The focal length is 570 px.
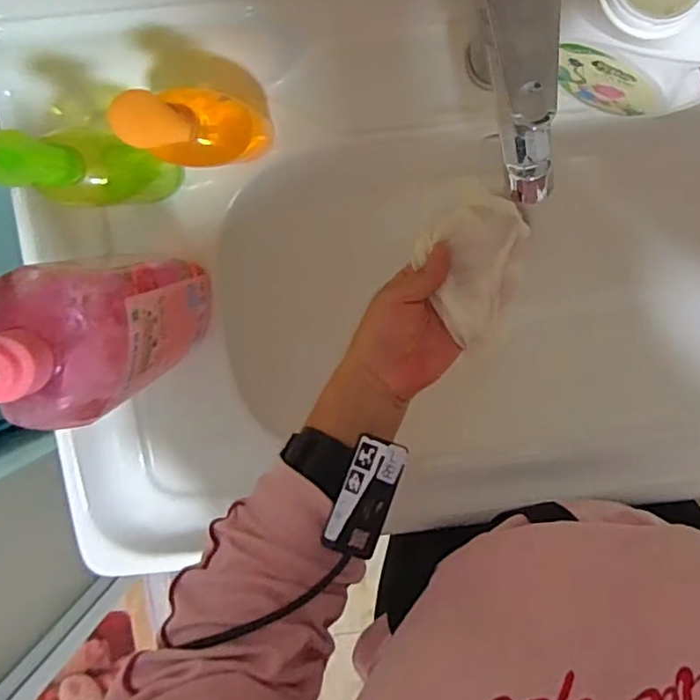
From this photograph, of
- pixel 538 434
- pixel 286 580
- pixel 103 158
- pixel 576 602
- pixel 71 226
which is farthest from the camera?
pixel 538 434

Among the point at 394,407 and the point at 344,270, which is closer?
the point at 394,407

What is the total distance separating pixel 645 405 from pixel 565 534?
0.940 feet

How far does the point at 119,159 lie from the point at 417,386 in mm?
301

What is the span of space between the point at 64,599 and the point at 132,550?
61.6cm

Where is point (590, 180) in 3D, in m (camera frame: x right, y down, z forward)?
(0.259, -0.183, 0.557)

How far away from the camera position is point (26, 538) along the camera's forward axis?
1015 mm

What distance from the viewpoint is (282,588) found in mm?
383

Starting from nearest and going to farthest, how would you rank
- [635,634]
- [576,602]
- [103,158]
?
[635,634] < [576,602] < [103,158]

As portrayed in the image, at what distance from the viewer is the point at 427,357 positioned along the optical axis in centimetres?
42.4

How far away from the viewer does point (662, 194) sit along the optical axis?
525mm

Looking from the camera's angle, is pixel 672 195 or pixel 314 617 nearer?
pixel 314 617

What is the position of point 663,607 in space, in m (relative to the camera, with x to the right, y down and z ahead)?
(0.172, 0.137, 0.304)

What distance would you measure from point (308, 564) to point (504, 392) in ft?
1.106

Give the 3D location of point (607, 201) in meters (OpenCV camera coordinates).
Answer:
(0.279, -0.162, 0.559)

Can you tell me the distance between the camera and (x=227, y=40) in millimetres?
453

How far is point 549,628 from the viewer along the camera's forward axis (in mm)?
317

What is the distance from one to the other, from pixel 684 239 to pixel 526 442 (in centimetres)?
28.4

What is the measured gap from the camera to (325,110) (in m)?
0.497

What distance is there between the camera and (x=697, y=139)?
48.1cm

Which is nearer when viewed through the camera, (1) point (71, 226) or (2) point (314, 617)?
(2) point (314, 617)

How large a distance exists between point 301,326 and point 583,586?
345 mm

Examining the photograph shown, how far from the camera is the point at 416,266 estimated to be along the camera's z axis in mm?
424
